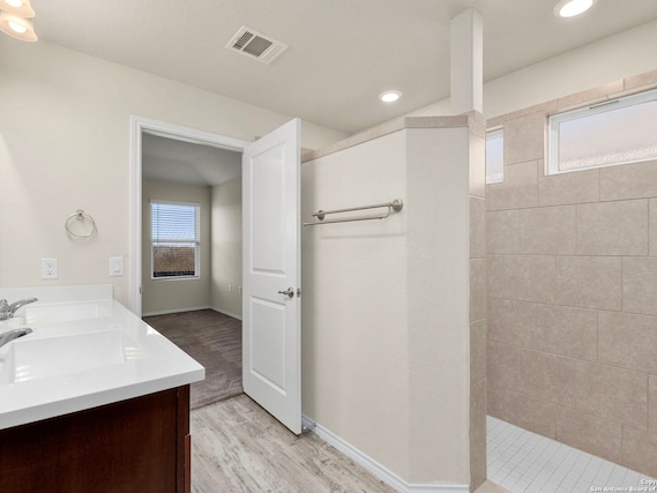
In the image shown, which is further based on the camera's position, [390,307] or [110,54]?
[110,54]

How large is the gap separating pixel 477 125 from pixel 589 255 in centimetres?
110

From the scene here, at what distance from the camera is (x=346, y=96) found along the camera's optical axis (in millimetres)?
2710

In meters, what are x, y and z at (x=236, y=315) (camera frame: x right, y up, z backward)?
(-1.57, -1.17, -5.51)

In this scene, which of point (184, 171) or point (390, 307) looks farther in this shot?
point (184, 171)

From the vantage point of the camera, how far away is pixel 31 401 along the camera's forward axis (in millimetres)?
688

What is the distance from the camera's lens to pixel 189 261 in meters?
6.21

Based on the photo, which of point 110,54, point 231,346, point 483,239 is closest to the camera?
point 483,239

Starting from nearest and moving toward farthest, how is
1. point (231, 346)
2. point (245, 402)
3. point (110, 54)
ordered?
point (110, 54) < point (245, 402) < point (231, 346)

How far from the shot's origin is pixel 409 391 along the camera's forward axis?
5.33ft

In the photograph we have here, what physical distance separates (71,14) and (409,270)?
2.23 metres

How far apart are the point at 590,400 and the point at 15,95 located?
3783 mm

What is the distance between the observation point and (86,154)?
2.05 meters

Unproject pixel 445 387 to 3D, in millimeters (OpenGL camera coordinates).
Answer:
(564, -684, -1610)

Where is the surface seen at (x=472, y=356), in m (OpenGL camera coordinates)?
(0.69, -0.53, -1.60)

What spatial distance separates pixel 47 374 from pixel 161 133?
1796 millimetres

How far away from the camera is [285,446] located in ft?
6.51

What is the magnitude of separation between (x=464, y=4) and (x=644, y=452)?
254 cm

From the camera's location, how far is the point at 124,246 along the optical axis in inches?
85.3

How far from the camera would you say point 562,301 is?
6.88ft

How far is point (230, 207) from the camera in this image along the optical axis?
576 cm

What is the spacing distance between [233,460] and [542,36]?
3028 mm

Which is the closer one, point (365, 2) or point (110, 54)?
point (365, 2)
